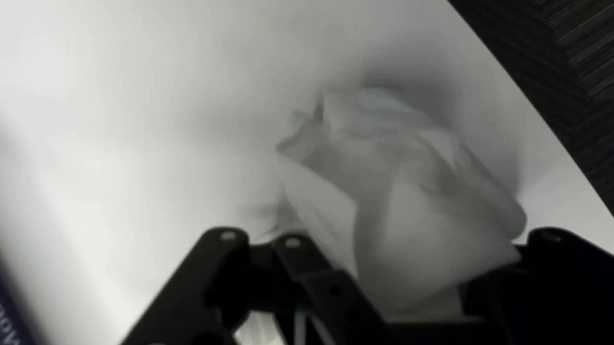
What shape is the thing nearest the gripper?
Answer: Irregular and crumpled
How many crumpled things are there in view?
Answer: There is one crumpled thing in view.
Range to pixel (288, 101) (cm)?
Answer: 16.4 cm.
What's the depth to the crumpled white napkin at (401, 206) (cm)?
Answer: 12.9 cm.
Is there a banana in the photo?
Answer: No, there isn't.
